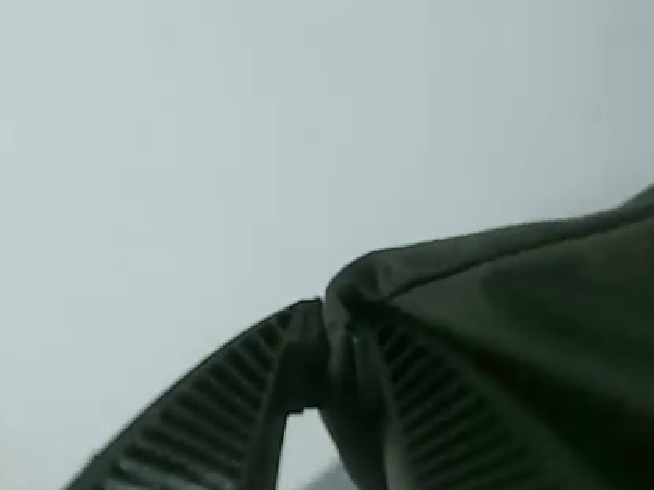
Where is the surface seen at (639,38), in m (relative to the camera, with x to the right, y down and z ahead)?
(0.239, -0.158, 0.518)

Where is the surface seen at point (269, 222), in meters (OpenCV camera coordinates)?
(-0.044, -0.017, 0.542)

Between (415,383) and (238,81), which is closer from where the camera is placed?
(415,383)

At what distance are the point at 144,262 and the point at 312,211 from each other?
132 mm

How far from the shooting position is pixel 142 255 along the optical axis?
0.540m

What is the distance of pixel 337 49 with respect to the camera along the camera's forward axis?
19.65 inches

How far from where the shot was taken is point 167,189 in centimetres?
52.4

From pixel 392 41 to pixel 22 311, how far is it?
0.339 m

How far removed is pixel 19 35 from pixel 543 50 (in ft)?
1.210

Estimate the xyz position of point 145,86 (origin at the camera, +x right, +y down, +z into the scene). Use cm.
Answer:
(-12.6, -11.1, 49.5)

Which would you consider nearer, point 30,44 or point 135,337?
point 30,44

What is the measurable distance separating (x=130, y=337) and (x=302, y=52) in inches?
10.09

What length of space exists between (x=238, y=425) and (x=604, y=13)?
1.654 ft

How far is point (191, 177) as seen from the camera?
522 millimetres

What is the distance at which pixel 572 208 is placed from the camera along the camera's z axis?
0.567m

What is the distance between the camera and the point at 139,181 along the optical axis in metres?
0.520

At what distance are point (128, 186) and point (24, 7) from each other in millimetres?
136

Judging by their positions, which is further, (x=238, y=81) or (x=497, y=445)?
(x=238, y=81)

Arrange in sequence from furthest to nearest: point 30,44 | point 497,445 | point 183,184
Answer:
1. point 183,184
2. point 30,44
3. point 497,445

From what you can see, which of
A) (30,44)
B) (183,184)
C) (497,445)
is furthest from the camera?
(183,184)

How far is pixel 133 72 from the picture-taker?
491mm

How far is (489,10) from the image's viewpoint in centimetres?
50.0

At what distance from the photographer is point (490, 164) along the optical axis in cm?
54.4
